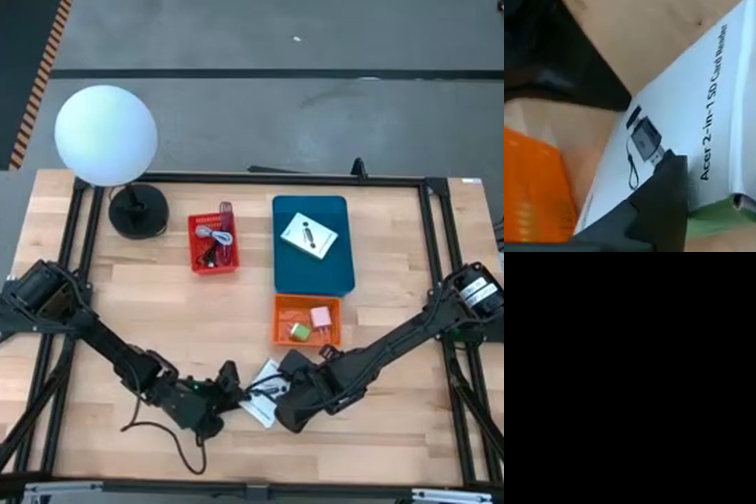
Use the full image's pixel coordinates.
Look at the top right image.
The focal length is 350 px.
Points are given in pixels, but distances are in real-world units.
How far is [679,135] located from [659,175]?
0.142ft

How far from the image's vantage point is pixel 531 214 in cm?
23.3

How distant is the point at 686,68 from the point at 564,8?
0.260ft

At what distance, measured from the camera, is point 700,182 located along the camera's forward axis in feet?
0.34

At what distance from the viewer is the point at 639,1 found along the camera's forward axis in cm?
24.6

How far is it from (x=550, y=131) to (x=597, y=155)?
0.10 m

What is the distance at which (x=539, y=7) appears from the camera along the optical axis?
0.17m

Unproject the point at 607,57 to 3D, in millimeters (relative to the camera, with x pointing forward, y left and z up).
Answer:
(269, 15, 52)

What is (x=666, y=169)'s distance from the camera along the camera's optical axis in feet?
0.30

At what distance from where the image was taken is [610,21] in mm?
279

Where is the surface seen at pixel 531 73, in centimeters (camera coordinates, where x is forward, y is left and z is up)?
(17.8, 4.6, 2.5)

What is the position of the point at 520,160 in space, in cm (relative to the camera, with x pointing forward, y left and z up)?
(26.9, 7.7, -2.5)

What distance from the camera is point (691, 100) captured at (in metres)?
0.13

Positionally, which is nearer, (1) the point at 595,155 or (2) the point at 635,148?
(2) the point at 635,148

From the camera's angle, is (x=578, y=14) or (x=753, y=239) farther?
(x=578, y=14)

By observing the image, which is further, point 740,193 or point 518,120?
point 518,120

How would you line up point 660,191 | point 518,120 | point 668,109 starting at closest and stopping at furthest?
point 660,191
point 668,109
point 518,120

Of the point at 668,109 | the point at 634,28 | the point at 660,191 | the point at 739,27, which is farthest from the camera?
the point at 634,28

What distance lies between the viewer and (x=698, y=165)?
108mm

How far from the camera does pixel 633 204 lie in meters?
0.07

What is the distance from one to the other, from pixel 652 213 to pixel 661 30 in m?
0.16

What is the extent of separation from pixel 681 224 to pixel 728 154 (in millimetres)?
24

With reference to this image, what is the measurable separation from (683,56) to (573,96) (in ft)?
0.23
